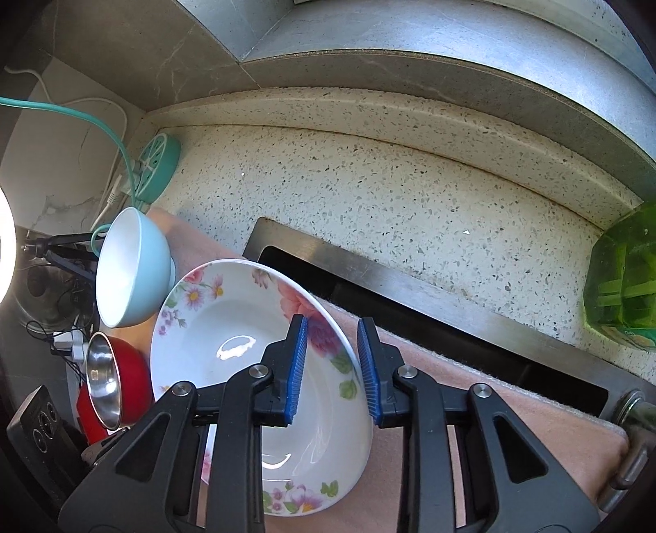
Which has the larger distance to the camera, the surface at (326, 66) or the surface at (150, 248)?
The surface at (150, 248).
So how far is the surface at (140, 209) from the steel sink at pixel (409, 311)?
~15.5in.
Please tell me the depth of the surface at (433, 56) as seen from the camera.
~3.8in.
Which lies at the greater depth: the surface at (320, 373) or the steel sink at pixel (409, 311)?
The steel sink at pixel (409, 311).
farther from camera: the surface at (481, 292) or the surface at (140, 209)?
The surface at (140, 209).
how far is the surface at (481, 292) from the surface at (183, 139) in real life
~16.7in.
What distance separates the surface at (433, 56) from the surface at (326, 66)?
~3.0in.
